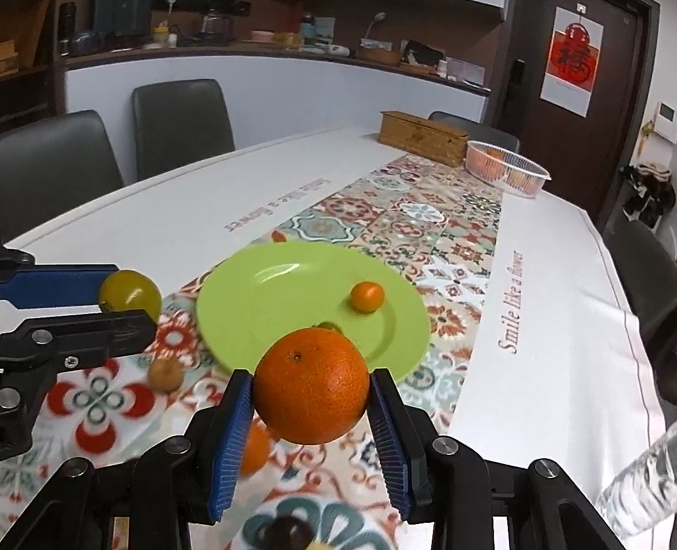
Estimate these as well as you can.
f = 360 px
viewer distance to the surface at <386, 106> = 185 centimeters
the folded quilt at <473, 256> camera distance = no folded quilt visible
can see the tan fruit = yes
